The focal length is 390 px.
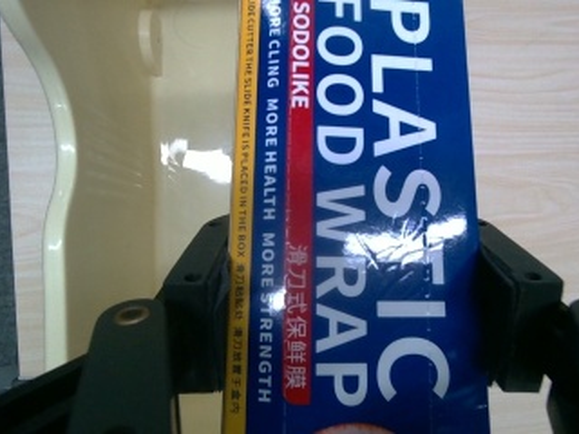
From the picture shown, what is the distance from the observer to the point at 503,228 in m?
0.380

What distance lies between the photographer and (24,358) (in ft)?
1.099

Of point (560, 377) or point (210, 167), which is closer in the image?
point (560, 377)

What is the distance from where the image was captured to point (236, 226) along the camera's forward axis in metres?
0.085

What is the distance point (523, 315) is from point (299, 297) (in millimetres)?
43

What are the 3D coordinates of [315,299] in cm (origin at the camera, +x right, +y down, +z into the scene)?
(0.6, 1.7, 8.1)

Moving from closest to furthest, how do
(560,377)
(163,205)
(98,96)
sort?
(560,377) < (98,96) < (163,205)

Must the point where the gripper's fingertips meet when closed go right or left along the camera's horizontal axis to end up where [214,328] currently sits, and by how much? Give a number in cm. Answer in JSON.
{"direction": "left", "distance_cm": 2.8}

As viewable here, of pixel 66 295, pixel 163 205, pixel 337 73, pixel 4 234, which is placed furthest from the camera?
pixel 4 234

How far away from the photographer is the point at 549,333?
0.072 m

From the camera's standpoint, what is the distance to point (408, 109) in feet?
0.296

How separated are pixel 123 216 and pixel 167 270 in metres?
0.083

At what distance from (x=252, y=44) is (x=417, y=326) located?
0.073 m

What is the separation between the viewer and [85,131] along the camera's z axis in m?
0.218

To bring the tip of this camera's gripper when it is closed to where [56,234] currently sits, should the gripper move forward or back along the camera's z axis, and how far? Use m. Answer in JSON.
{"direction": "forward", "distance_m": 0.079}

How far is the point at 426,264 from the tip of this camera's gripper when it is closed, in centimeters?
3.4

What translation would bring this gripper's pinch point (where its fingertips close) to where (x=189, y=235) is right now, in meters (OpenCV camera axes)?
(-0.101, 0.009, 0.232)

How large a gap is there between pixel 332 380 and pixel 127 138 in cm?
25.7

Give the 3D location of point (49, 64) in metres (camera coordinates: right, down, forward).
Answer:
(-0.113, -0.072, 0.189)

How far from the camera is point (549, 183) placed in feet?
1.269

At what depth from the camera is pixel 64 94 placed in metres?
0.198

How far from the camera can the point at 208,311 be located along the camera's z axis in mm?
72

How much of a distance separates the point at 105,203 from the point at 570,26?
468 mm

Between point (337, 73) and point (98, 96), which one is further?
point (98, 96)

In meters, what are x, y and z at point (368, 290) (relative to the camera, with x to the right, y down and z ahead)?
(0.017, 0.015, 0.082)

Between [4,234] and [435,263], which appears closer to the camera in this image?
[435,263]

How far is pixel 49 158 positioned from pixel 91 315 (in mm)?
190
